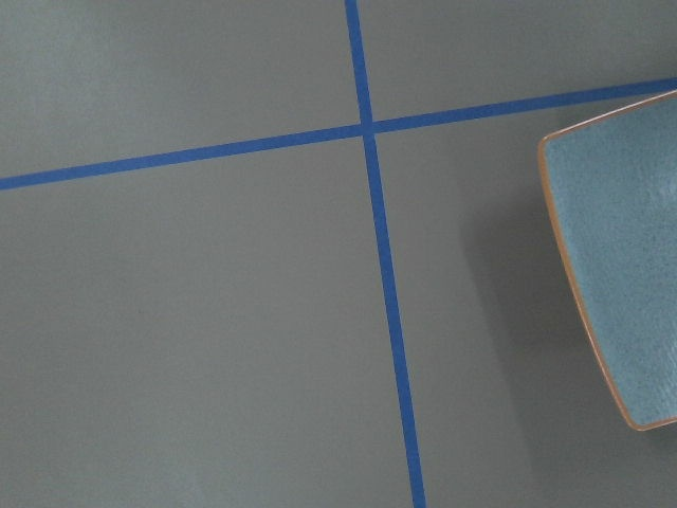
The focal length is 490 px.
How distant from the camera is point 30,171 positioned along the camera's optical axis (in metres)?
0.426

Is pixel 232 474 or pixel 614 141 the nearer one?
pixel 614 141

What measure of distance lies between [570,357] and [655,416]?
0.244ft

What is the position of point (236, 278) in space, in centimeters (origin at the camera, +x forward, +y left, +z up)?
(41.1, 8.5, -1.9)

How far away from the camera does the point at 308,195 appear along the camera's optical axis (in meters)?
0.410

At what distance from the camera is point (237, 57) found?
0.418 m

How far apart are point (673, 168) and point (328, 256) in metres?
0.256

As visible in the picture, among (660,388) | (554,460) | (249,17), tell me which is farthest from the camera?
(249,17)

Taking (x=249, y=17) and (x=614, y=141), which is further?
(x=249, y=17)

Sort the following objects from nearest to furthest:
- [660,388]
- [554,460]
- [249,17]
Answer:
[660,388] → [554,460] → [249,17]

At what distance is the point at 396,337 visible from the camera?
40.1 centimetres

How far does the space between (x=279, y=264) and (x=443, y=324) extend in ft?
0.470

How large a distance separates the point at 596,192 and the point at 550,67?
12.6 centimetres

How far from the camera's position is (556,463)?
38.9cm

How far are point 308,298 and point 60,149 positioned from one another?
25.1 centimetres

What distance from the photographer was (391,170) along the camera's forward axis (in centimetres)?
40.7

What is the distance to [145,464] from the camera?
409 millimetres

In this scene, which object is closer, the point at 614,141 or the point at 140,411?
the point at 614,141

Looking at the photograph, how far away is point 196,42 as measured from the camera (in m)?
0.421

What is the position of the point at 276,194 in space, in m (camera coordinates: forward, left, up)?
(0.412, 0.052, 0.052)

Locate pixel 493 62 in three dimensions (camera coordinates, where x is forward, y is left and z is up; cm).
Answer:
(40.5, -12.8, 15.9)

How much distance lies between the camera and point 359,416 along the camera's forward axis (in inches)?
15.75

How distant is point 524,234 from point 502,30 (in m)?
0.170
